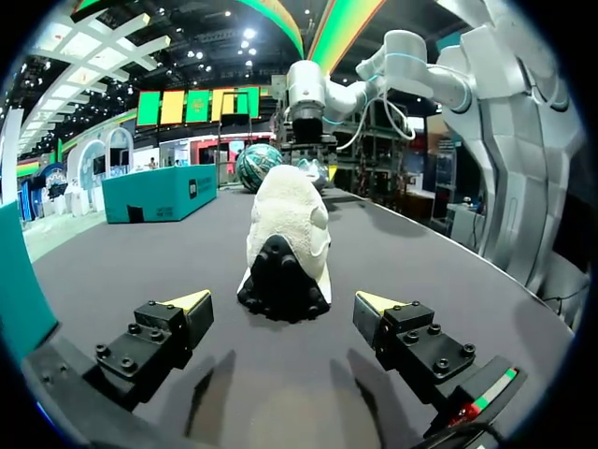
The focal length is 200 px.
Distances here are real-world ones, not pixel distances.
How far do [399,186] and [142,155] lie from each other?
22.412 ft

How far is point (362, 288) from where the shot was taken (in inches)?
8.01

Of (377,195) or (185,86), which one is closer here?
(377,195)

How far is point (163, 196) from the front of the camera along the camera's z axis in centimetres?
42.4

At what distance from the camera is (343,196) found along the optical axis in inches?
32.57

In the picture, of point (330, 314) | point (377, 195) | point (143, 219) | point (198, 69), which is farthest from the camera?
point (198, 69)

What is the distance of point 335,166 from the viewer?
0.43 metres

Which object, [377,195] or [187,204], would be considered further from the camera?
[377,195]

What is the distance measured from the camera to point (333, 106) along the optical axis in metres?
0.48

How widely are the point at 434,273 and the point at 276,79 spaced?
5891 millimetres

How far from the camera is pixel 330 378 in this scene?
3.96 inches

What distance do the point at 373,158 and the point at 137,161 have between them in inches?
254.80

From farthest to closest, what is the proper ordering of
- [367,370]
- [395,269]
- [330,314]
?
[395,269]
[330,314]
[367,370]

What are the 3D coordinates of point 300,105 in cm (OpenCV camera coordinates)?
(1.9, -28.8, 41.9)

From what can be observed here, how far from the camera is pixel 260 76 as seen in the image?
4.35 metres

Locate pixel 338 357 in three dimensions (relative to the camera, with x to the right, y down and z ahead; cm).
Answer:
(3.4, 9.8, 11.8)

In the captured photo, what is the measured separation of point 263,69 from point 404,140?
4293 mm

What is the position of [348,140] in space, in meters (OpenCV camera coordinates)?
(0.749, -1.105, 2.397)

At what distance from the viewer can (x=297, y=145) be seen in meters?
0.44

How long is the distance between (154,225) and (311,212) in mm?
449

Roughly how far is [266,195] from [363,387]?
6.12 inches

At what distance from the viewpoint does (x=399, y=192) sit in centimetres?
281.6

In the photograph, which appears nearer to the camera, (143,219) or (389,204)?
(143,219)
